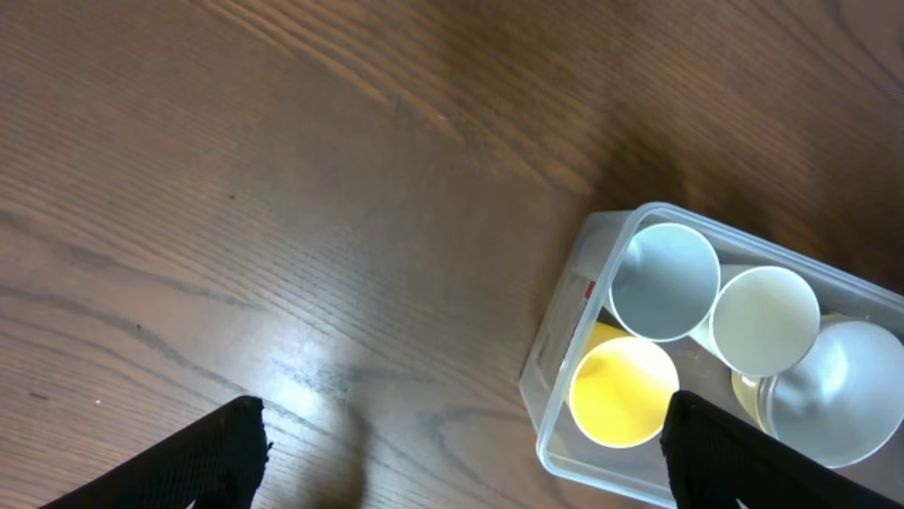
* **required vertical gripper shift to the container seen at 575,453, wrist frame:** down: 19.6 cm
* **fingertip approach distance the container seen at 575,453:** 15.9 cm
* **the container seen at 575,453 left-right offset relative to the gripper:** right: 8.5 cm
